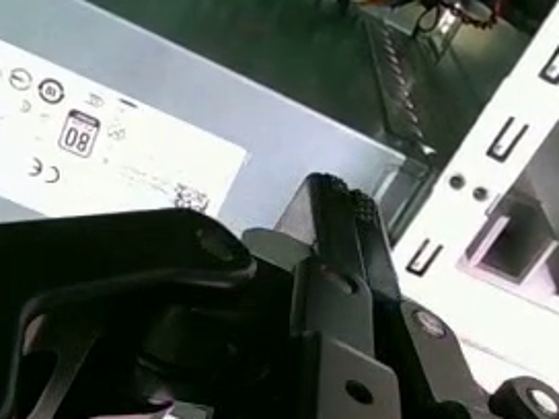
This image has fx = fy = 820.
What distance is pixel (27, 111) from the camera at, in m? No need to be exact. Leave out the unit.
0.21
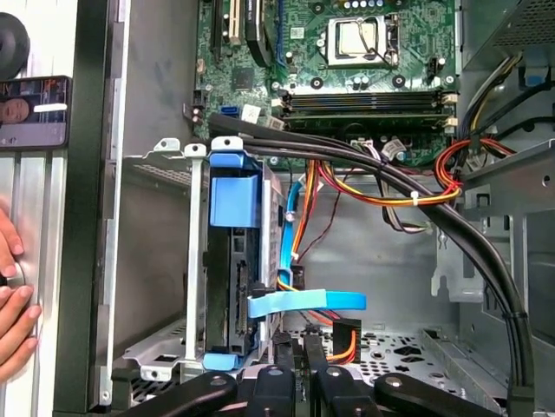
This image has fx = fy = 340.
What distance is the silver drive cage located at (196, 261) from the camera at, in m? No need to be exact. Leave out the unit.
0.19
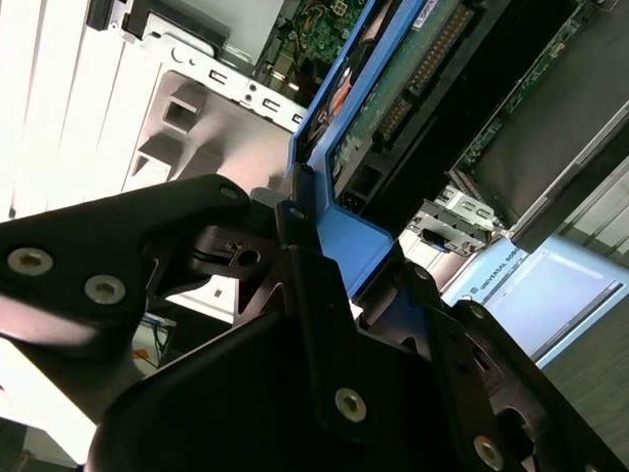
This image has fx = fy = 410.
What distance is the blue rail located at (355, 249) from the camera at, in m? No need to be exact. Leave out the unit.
0.13
